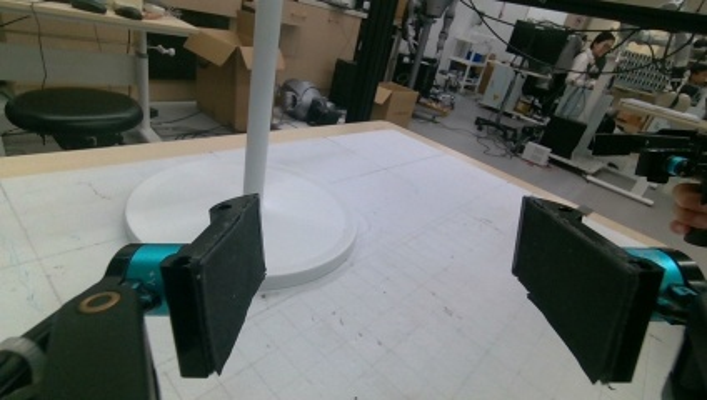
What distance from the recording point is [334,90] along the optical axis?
10.546ft

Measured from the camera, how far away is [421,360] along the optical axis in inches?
9.49

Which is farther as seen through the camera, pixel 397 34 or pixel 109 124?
pixel 397 34

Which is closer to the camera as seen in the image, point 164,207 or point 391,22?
point 164,207

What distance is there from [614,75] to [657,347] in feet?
11.925

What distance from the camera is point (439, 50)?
367.3cm

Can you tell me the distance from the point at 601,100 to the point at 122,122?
3504mm

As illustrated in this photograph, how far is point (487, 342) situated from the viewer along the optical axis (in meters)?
0.270

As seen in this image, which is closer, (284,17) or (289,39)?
(284,17)

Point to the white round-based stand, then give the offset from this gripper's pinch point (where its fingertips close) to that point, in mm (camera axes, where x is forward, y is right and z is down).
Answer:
(304, 227), offset (221, -55, 20)

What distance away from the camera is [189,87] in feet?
7.956

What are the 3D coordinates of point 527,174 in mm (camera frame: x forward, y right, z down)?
(2736, 1334, -183)

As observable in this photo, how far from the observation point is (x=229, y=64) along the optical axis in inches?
80.28

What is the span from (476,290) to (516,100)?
4.155m

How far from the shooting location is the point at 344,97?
10.365ft

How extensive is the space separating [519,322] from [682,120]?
309.2 cm

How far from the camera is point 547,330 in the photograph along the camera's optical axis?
296 mm

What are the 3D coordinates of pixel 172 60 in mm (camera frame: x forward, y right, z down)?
(2287, -1145, -876)
